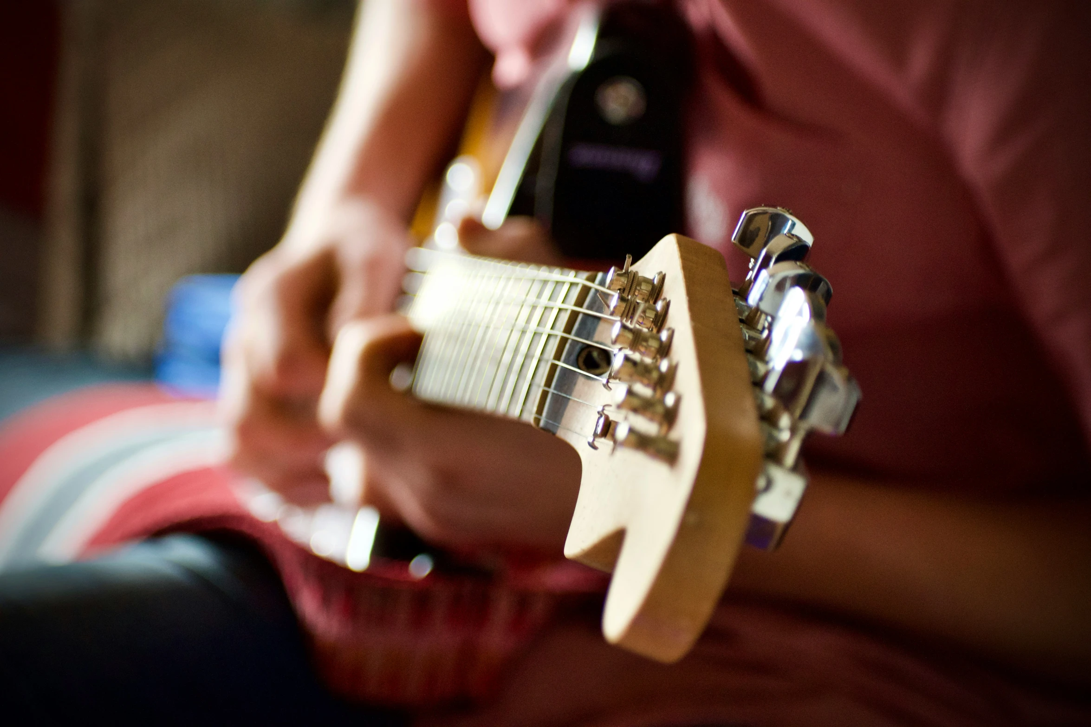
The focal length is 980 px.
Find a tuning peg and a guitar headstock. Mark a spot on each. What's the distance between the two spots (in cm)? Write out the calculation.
Tuning peg: pixel (774, 505), depth ≈ 25.2 cm
Guitar headstock: pixel (696, 421), depth ≈ 25.0 cm
Offset in the image plane ≈ 3.0 cm
Depth offset = 25.2 - 25.0 = 0.2 cm
Distance = √(offset in the image plane² + depth offset²) = √(3.0² + 0.2²) = 3.0 cm
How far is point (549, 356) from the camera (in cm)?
34.0
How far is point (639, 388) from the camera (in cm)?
27.7
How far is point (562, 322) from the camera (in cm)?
34.1
